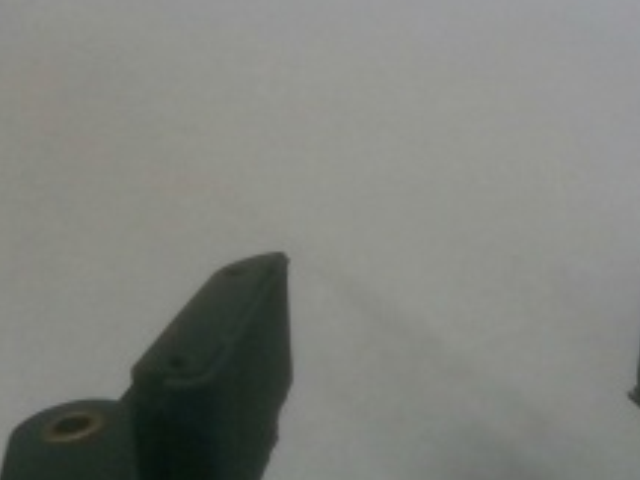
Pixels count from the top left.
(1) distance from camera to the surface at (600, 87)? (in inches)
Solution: 8.4 in
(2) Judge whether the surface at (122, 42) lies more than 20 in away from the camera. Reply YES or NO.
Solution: NO
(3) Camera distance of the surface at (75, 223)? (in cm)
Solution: 20.7 cm
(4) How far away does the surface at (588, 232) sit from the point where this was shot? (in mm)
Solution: 174 mm
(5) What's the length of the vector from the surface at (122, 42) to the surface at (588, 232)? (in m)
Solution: 0.193 m
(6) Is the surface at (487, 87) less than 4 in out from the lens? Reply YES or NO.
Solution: NO
